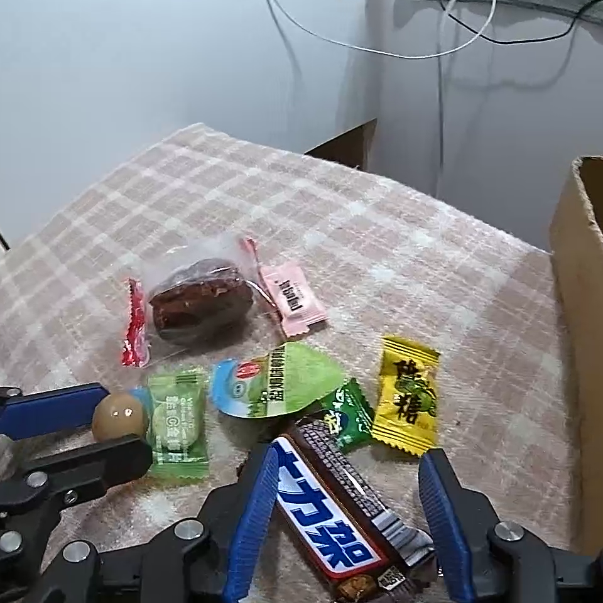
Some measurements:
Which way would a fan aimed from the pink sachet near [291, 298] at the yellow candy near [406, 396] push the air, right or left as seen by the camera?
Right
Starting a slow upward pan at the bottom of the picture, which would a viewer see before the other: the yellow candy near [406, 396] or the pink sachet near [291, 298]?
The yellow candy
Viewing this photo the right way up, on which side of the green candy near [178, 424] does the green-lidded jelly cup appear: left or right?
Right
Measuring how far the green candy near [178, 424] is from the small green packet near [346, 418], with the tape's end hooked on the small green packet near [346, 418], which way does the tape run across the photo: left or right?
Left
